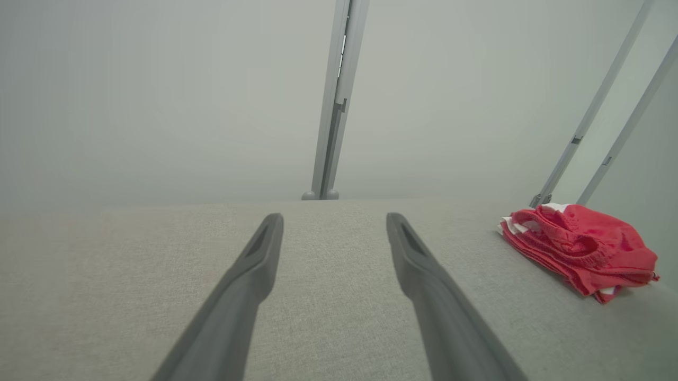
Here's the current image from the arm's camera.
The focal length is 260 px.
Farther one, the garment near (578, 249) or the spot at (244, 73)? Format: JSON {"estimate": "spot at (244, 73)"}
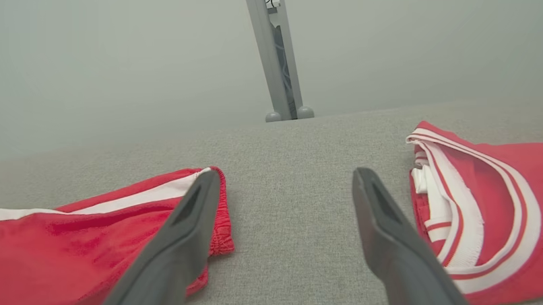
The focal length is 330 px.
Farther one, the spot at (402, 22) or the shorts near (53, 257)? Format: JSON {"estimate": "spot at (402, 22)"}
